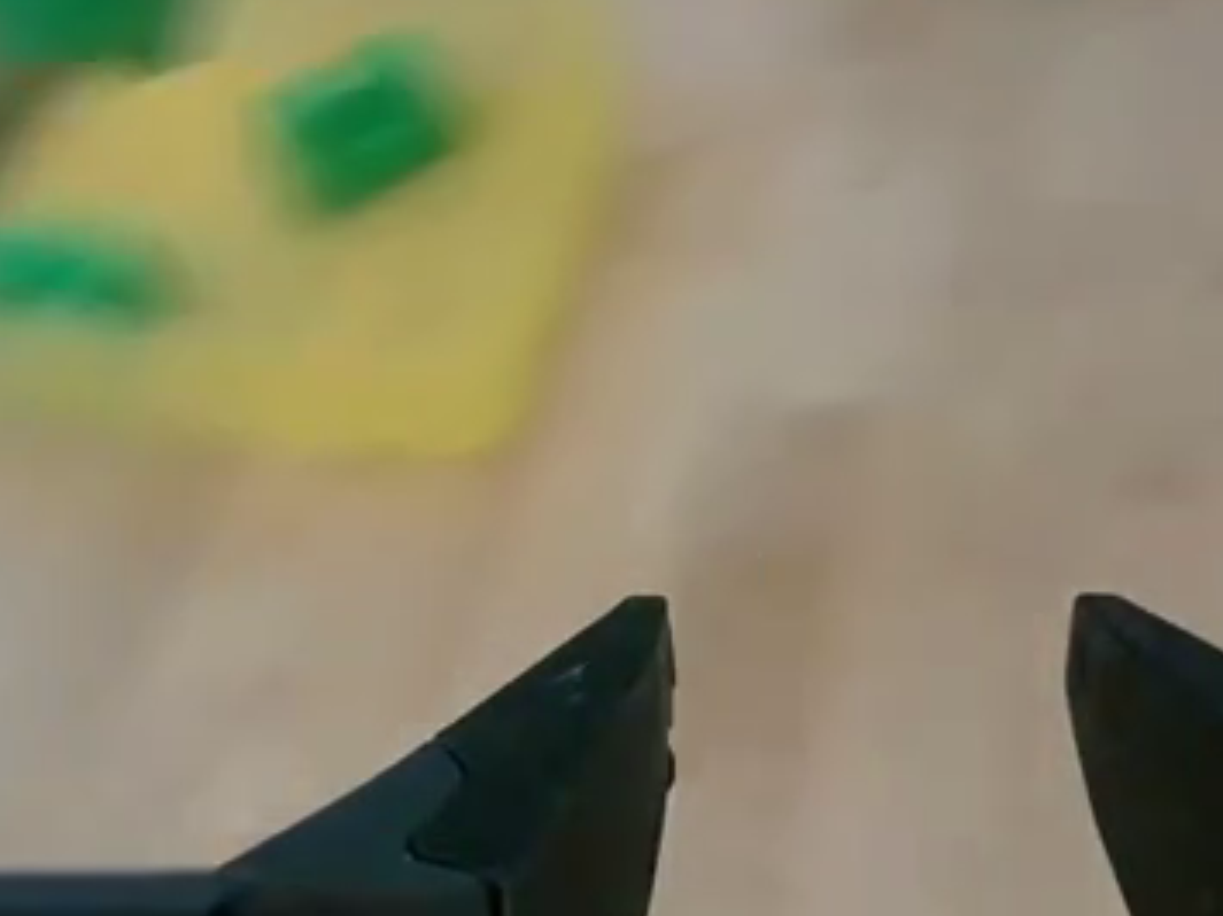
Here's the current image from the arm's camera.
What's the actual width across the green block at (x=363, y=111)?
It measures about 5.8cm.
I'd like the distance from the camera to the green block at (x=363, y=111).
About 37.8cm.
